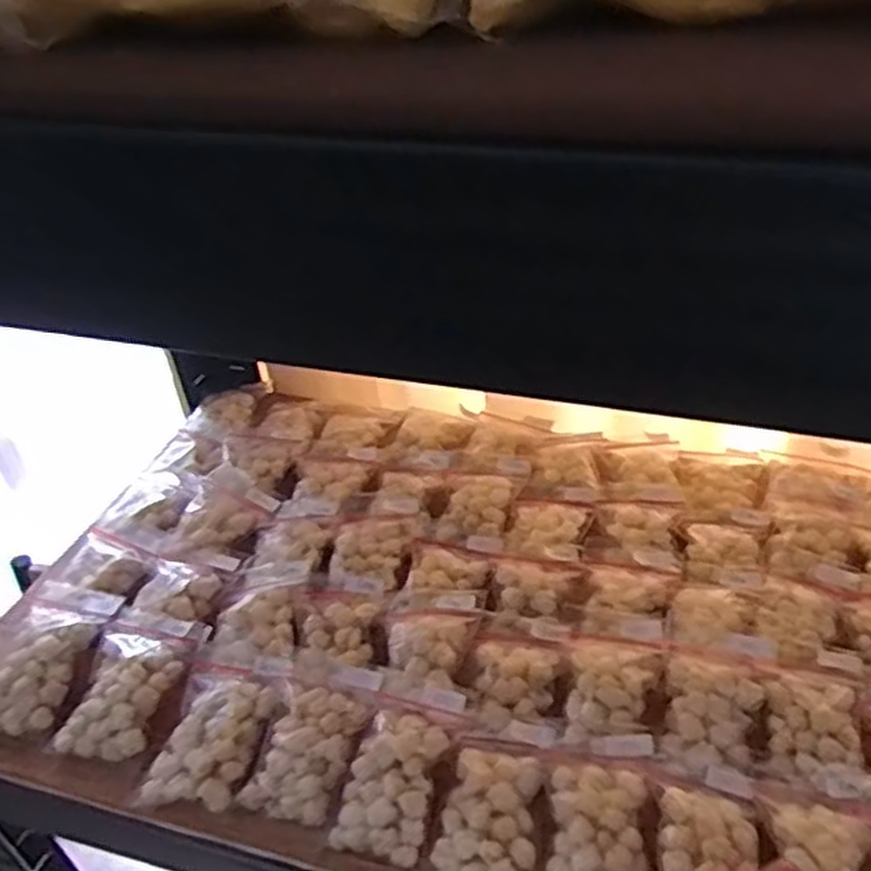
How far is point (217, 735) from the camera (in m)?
0.351
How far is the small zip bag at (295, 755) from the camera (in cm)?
35.2
